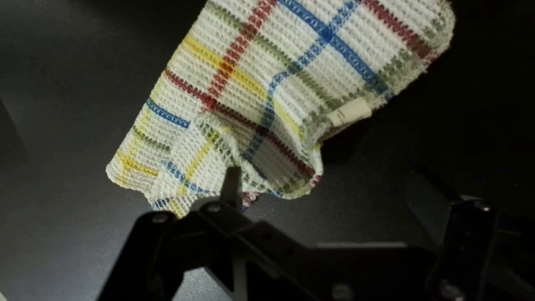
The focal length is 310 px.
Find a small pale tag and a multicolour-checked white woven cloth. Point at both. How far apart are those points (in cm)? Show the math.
Small pale tag: at (353, 112), depth ≈ 17.1 cm
Multicolour-checked white woven cloth: at (277, 61), depth ≈ 18.7 cm
Gap in the image plane ≈ 5.3 cm
Depth gap = 18.7 - 17.1 = 1.6 cm
Distance = √(gap in the image plane² + depth gap²) = √(5.3² + 1.6²) = 5.5 cm
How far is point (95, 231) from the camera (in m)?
0.334
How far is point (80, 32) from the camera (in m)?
0.301
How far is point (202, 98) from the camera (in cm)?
20.5
